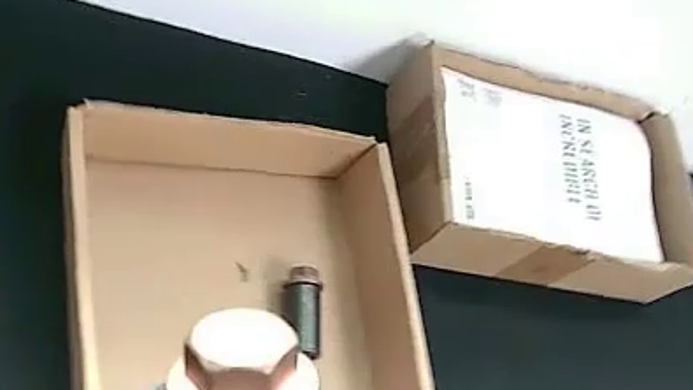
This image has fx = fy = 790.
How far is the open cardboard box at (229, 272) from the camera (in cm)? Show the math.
Actual span ≈ 19.3 cm
Edges: (66, 267), (413, 278)
Span in pixels = √((413 - 66)² + (278 - 267)²) = 347 px
Depth = focal length × actual span / span in pixels = 790 × 19.3 / 347 = 43.9 cm
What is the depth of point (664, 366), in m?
0.580
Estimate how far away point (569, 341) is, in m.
0.545
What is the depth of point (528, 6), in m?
0.518
